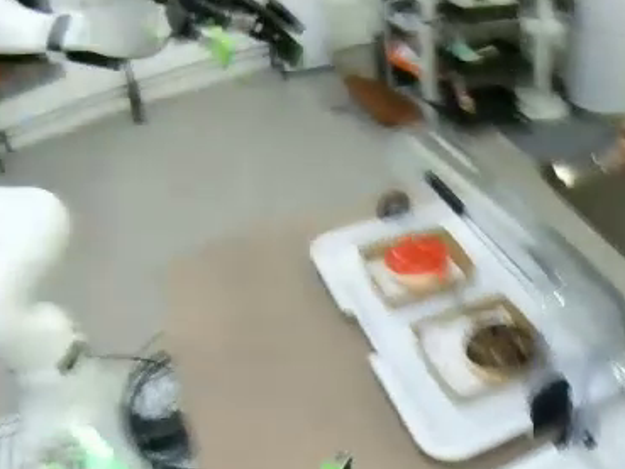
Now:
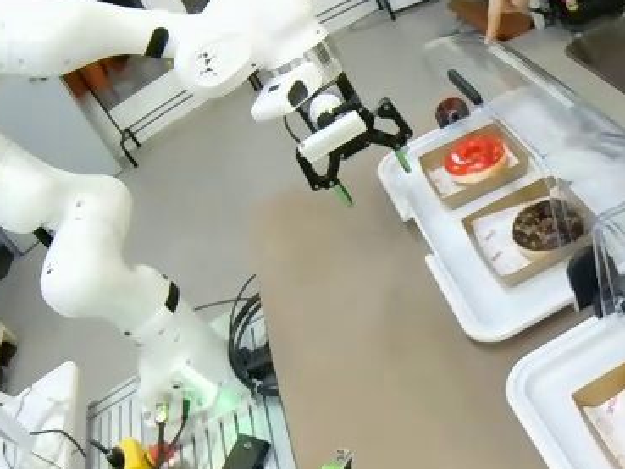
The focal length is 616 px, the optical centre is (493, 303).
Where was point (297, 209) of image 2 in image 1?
[220, 270]
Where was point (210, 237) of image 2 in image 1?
[69, 269]
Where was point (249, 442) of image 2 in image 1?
out of view
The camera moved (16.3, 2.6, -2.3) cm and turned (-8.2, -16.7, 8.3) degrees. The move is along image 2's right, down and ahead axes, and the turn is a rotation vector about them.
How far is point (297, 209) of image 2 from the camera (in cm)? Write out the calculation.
Same point in image 1: (220, 270)
Lens distortion: too large to triangulate
Depth ≈ 100.0 cm
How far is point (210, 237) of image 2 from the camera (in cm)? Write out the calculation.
Same point in image 1: (69, 269)
Lens distortion: too large to triangulate
Depth ≈ 265.0 cm
